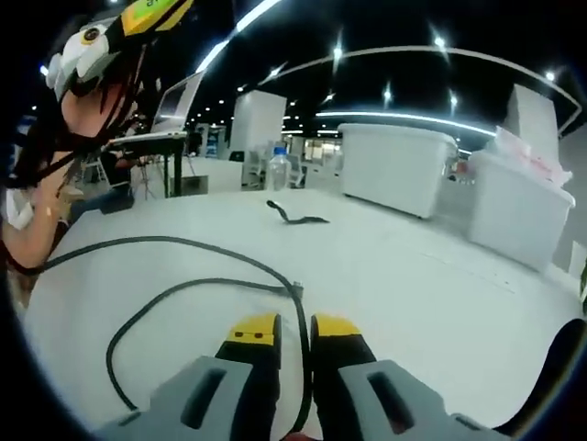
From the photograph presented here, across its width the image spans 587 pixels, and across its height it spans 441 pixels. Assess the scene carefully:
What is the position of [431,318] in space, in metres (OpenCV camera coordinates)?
(0.130, 0.098, 0.145)

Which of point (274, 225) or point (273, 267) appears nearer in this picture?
point (273, 267)

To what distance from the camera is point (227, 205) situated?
43.3 cm

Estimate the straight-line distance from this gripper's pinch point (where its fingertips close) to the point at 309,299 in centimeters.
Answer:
4.7

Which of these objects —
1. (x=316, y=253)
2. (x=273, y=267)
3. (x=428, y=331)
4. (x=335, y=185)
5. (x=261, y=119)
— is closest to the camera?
(x=428, y=331)

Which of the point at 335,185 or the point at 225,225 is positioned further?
the point at 335,185

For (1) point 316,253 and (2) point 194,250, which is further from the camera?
(1) point 316,253

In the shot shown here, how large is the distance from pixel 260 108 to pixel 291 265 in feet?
16.58

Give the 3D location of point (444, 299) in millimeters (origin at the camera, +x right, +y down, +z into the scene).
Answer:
(172, 94, 174)

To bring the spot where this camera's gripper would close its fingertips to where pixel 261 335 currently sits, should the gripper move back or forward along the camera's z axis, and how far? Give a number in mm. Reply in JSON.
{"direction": "back", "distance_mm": 51}

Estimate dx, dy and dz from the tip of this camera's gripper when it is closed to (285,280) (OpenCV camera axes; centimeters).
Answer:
(-2.8, 0.5, 6.4)

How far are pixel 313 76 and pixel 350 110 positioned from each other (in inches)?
53.23

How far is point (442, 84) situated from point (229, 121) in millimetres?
5239

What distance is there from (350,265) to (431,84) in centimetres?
423.2

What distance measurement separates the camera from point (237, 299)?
15.5cm

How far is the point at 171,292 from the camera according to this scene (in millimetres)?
140

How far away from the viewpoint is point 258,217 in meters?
0.38

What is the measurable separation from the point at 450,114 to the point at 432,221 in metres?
4.47

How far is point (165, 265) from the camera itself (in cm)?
17.5

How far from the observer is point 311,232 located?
0.33 metres

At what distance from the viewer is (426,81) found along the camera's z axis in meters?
2.38

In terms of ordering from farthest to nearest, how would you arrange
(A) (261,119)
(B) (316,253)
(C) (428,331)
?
1. (A) (261,119)
2. (B) (316,253)
3. (C) (428,331)

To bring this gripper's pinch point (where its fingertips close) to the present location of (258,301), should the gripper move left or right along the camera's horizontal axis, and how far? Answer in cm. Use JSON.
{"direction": "left", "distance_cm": 5.0}

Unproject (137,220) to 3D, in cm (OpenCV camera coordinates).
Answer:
(-31.4, -0.2, 27.1)

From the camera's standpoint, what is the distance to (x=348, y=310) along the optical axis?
0.521 ft

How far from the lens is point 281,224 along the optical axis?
35.2cm

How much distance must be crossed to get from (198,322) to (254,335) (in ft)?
0.25
